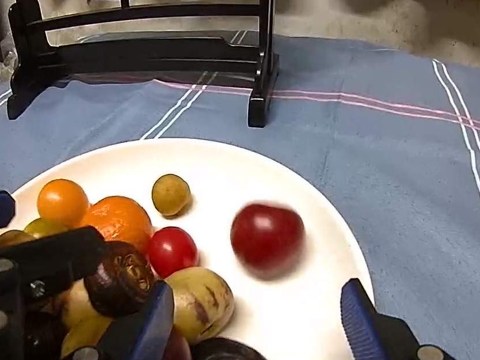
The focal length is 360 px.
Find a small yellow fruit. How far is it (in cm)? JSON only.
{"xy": [171, 196], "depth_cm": 22.6}
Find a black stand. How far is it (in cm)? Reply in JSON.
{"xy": [47, 64], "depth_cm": 41.4}
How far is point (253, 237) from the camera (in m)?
0.182
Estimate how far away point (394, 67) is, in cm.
41.7
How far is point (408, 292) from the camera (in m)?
0.190
